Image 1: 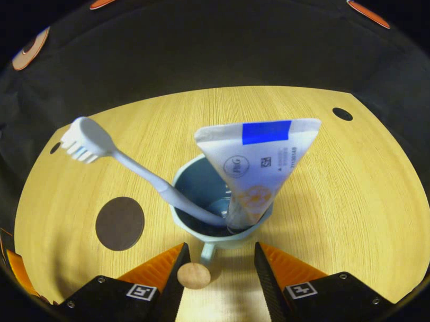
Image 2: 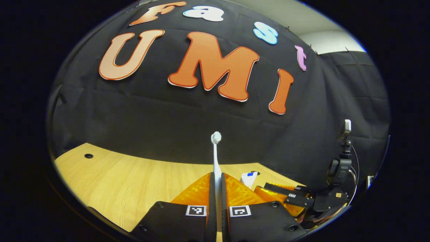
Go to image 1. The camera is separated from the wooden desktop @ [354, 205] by 181 mm.
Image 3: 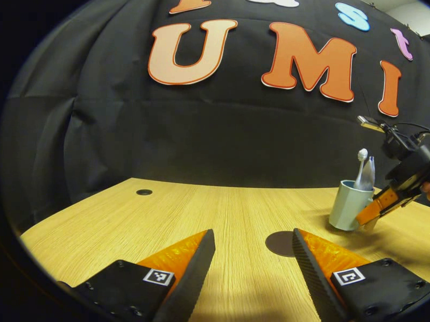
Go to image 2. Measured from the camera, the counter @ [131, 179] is 300 mm away.
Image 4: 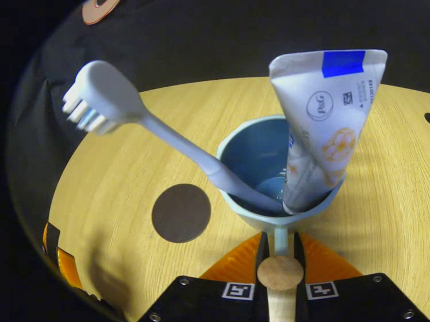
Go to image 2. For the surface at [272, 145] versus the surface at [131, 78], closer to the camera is the surface at [131, 78].
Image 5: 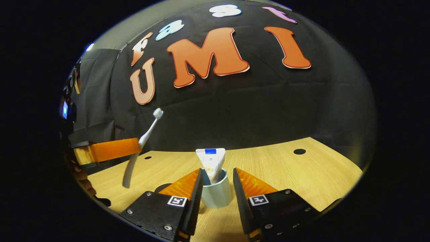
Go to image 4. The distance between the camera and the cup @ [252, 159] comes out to 182 mm.
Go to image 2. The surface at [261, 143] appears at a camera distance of 696 mm.
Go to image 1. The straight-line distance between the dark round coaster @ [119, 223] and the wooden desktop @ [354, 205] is 352 mm.
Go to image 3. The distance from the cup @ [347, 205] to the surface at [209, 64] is 595 mm.
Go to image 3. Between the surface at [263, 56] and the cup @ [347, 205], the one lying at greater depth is the surface at [263, 56].
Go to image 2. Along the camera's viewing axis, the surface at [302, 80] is 658 mm out.
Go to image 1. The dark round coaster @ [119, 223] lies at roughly 202 mm from the camera.
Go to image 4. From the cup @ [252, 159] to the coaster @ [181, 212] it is 135 mm.
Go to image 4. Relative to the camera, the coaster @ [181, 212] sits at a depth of 244 mm.
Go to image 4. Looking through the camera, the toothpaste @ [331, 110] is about 57 mm away.
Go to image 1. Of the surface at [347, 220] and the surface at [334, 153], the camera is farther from the surface at [334, 153].
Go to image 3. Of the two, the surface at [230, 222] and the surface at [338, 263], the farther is the surface at [230, 222].
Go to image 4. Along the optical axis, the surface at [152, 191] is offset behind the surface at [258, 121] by 130 mm.
